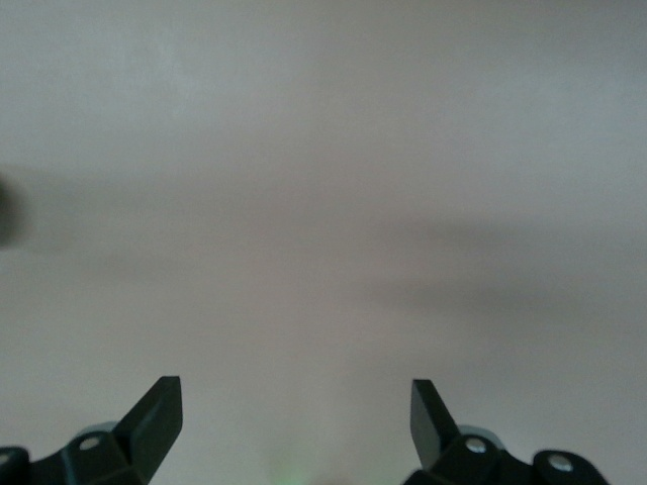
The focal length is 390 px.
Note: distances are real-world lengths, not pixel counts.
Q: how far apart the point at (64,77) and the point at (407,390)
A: 0.648 meters.
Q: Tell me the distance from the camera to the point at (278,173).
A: 0.520 meters.
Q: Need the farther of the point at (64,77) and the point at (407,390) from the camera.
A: The point at (407,390).
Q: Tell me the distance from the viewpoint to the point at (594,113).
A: 0.497 meters.
